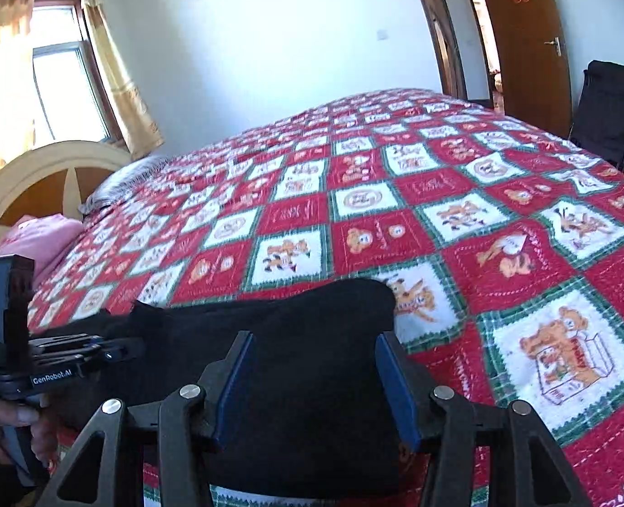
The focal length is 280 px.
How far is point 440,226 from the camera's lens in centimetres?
25.0

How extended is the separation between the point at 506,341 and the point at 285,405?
0.425 feet

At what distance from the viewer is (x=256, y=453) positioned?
0.12 m

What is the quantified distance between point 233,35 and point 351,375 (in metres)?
2.54

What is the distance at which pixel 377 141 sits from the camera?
0.52m

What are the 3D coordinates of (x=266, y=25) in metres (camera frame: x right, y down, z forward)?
(-0.372, -1.849, 1.670)

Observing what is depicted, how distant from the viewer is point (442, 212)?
0.27 metres

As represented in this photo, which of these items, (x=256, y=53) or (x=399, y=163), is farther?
(x=256, y=53)

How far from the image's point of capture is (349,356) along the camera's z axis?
0.15 m

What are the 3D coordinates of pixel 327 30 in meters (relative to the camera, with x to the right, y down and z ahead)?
(0.122, -1.783, 1.700)

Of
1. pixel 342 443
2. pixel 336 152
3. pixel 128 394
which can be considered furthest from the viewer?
pixel 336 152

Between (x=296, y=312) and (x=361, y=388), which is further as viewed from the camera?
(x=296, y=312)

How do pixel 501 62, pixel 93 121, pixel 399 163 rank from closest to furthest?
pixel 399 163, pixel 93 121, pixel 501 62

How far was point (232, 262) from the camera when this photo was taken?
30.5 cm

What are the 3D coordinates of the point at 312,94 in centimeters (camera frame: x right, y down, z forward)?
(0.5, -131.2, 203.1)

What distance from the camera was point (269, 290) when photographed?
249 mm

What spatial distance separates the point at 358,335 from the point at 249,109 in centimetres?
239.6

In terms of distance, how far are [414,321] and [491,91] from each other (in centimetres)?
452.6

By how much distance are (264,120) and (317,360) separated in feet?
7.81

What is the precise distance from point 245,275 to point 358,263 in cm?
11.5

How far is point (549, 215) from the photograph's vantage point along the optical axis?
17.5cm

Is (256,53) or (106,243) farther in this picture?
(256,53)

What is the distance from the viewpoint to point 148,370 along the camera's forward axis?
0.18 metres
